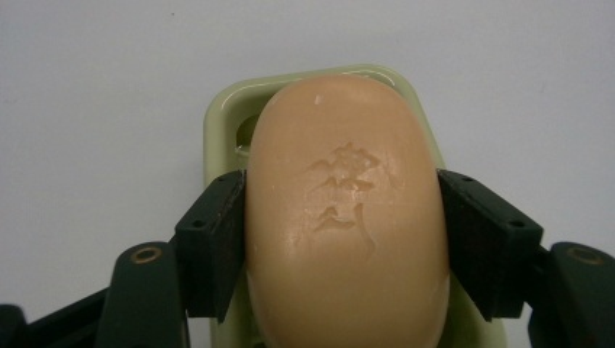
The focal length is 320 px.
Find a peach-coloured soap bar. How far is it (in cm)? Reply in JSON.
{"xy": [347, 257], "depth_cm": 7.1}
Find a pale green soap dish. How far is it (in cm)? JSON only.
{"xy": [235, 106], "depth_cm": 12.6}
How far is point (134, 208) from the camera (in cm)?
14.0
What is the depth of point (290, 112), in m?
0.088
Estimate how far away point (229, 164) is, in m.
0.119
